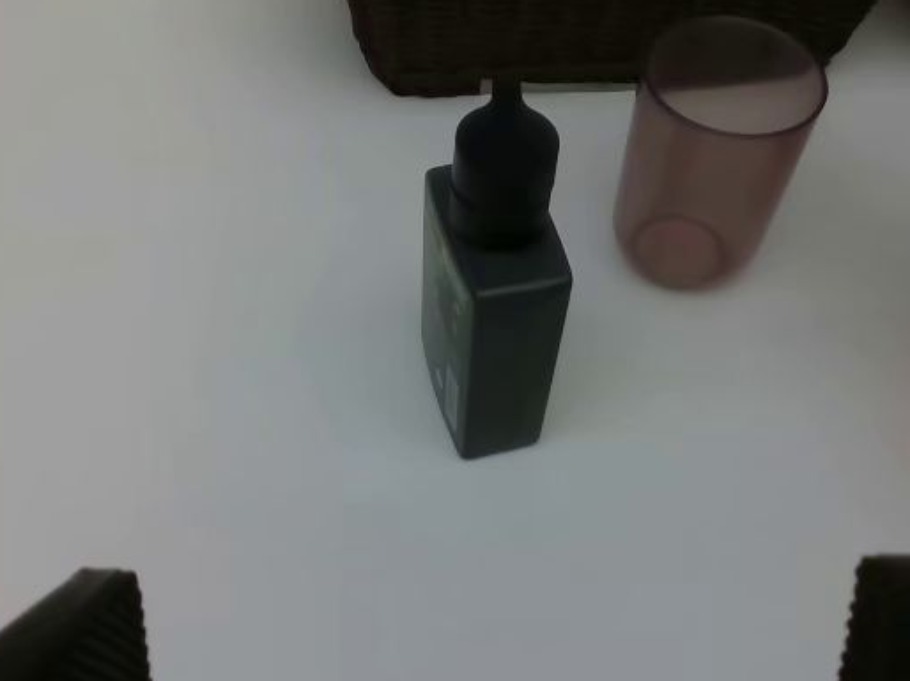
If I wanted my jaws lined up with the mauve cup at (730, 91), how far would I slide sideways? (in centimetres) right: 10.0 centimetres
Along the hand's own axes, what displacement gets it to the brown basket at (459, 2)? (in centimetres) left: 0.4 centimetres; up: 2.5 centimetres; forward: 38.7 centimetres
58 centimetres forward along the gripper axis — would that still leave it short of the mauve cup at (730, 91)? no
